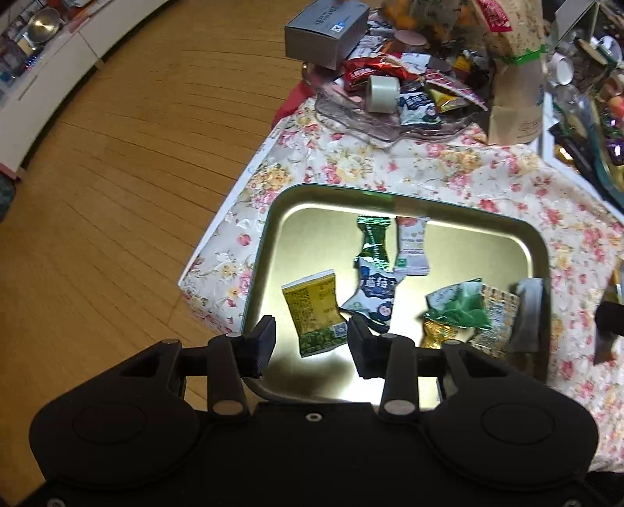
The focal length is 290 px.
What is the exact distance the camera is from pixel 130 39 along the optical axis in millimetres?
1022

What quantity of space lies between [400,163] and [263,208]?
159mm

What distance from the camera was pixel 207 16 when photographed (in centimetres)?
97.6

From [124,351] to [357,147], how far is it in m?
0.68

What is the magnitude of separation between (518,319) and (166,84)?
3.832 ft

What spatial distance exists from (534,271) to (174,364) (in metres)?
0.34

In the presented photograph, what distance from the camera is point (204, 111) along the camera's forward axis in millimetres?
753

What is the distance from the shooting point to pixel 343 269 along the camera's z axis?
0.917 feet

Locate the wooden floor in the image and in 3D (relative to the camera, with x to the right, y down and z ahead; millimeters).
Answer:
(117, 195), at (-579, -171, 699)

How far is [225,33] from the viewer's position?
0.90m

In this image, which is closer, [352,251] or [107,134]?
[352,251]

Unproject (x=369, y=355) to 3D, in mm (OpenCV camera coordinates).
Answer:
(20, 37, 101)

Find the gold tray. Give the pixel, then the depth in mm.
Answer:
(525, 244), 270 mm

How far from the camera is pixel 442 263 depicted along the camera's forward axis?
27.5 centimetres

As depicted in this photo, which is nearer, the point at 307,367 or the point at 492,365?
the point at 492,365

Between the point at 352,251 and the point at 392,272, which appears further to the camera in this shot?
the point at 352,251

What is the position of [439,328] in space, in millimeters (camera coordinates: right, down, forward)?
(114, 68, 244)

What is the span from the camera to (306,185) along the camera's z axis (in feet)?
0.92

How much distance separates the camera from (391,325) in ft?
0.85
